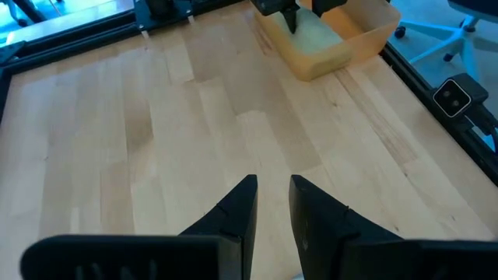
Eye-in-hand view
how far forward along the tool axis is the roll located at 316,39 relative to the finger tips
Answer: 346 mm
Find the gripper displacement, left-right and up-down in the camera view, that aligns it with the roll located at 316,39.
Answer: Right by 94 mm, up by 74 mm
